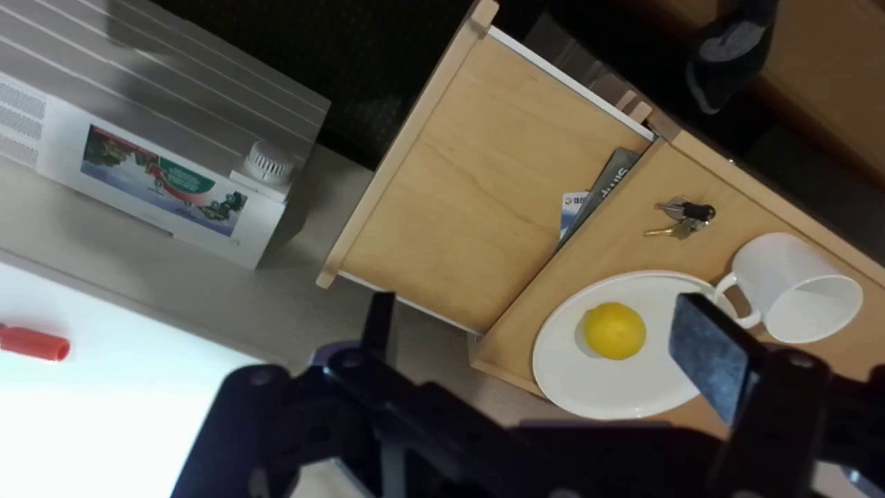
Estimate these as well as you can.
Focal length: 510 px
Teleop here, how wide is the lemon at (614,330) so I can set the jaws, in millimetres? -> 77 millimetres
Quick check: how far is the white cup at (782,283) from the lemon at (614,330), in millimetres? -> 181 millimetres
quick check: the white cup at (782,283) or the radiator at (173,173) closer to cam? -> the white cup
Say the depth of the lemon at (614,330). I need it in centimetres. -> 61.1 centimetres
